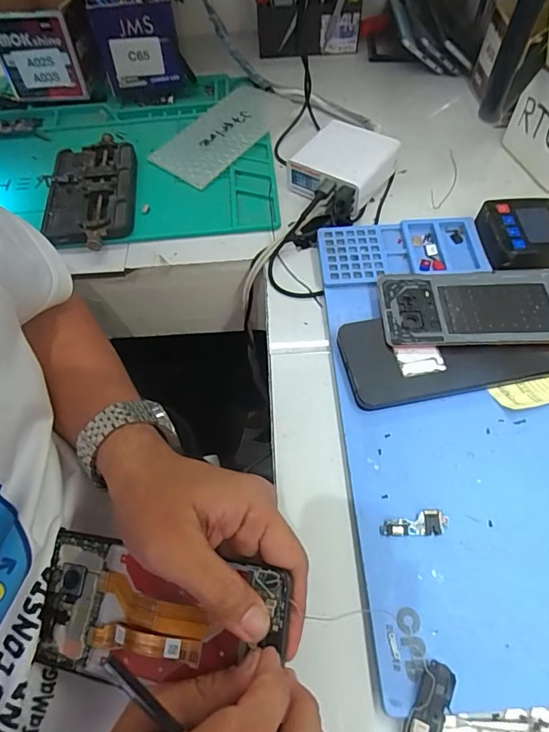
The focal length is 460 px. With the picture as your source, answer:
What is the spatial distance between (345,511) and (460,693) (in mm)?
118

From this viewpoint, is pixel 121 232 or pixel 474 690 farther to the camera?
pixel 121 232

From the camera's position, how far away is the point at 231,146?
1.722ft

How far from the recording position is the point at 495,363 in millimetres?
358

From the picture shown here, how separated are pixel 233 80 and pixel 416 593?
64.0cm

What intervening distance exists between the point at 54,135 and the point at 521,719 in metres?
0.719

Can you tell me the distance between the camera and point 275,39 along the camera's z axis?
0.682 m

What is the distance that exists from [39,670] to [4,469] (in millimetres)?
127

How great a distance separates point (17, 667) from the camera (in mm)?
260

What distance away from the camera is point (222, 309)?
513 mm

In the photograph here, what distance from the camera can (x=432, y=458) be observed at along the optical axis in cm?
33.3

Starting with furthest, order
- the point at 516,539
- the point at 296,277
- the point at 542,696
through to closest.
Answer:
the point at 296,277 → the point at 516,539 → the point at 542,696

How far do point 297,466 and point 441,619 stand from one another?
13.2 cm

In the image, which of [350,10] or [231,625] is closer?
[231,625]

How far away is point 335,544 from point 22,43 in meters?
0.659

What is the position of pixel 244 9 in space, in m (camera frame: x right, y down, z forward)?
(-0.045, -0.531, 0.678)

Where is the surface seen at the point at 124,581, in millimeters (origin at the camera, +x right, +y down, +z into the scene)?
(-92, 131, 278)

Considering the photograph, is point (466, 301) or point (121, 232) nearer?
point (466, 301)

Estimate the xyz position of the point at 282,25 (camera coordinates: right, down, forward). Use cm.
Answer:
(1.1, -48.9, 65.6)

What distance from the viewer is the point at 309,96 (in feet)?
1.864

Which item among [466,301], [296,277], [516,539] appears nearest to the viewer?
[516,539]

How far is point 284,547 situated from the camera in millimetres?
249

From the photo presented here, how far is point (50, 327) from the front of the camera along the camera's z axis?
0.361 meters
